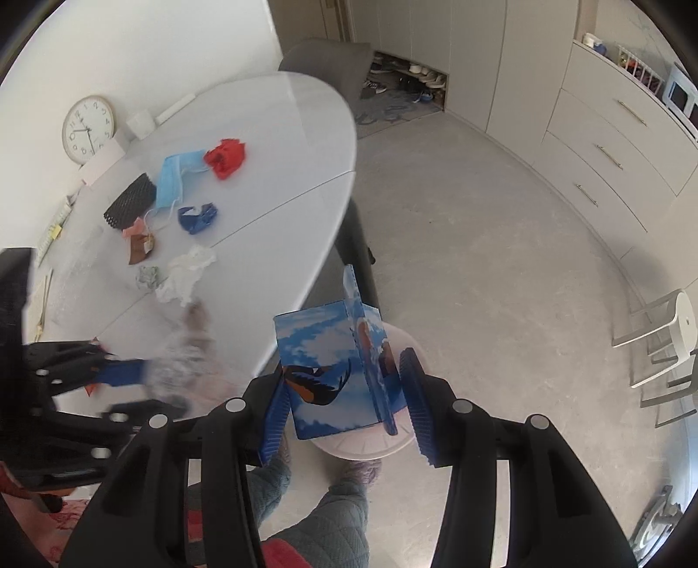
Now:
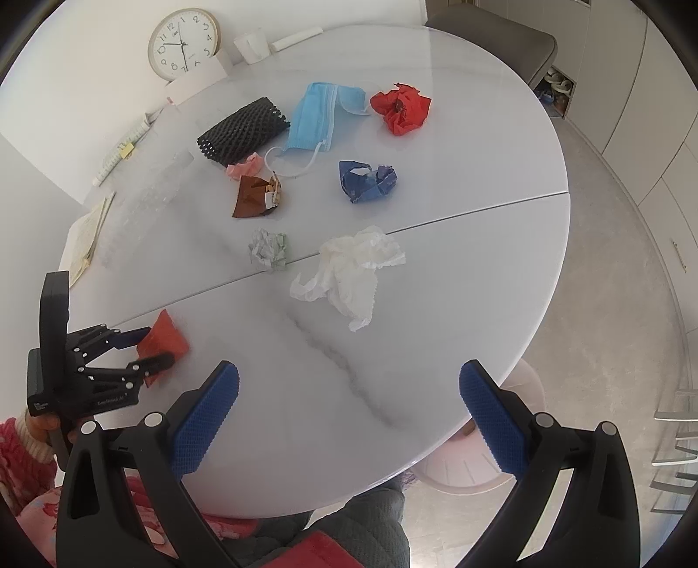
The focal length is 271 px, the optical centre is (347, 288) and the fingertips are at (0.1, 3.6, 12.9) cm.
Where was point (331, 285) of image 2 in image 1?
[172, 285]
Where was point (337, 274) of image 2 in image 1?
[174, 277]
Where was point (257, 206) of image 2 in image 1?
[142, 253]
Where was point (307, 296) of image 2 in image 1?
[163, 297]
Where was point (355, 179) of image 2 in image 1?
[191, 218]
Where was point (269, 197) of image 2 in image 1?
[146, 245]
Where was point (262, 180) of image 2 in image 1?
[142, 235]
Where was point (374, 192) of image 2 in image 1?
[201, 223]
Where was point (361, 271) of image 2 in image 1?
[187, 272]
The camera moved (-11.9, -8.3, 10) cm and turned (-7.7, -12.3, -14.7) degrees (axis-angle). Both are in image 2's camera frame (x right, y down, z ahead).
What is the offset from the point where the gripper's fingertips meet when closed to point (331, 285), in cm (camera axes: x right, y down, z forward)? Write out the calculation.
Match in image 1: (172, 285)
Lens distortion: too large to triangulate
Depth ≈ 20.3 cm
Right of the camera = (x − centre x) × depth / focal length = (331 − 347) × 20.3 / 271 = -1.2 cm
Down from the camera = (y − centre y) × depth / focal length = (285 − 288) × 20.3 / 271 = -0.2 cm
Offset = (right, down, depth) − fingertips = (-1.2, -0.2, 20.3) − (0.1, 3.6, 12.9) = (-1.3, -3.8, 7.4) cm
Between the fingers? no
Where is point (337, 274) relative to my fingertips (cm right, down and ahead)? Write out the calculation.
Match in image 1: (174, 277)
Lens distortion: too large to triangulate
Depth ≈ 20.0 cm
Right of the camera = (x − centre x) × depth / focal length = (337 − 347) × 20.0 / 271 = -0.7 cm
Down from the camera = (y − centre y) × depth / focal length = (274 − 288) × 20.0 / 271 = -1.0 cm
Offset = (right, down, depth) − fingertips = (-0.7, -1.0, 20.0) − (0.1, 3.6, 12.9) = (-0.8, -4.6, 7.1) cm
Between the fingers? no
